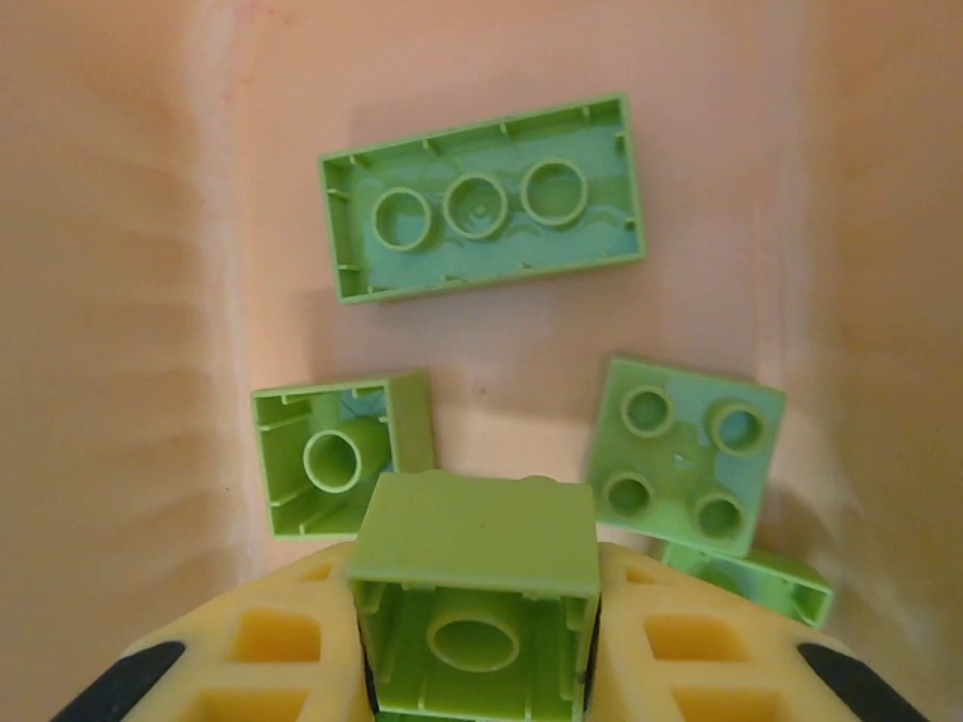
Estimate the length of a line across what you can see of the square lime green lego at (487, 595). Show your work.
Physical span ≈ 3.0 cm
Endpoints: (354, 595), (598, 595)
Span in the image = 598 − 354 = 244 px
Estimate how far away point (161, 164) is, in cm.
13.8
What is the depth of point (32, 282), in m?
0.114
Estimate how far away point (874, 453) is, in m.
0.092
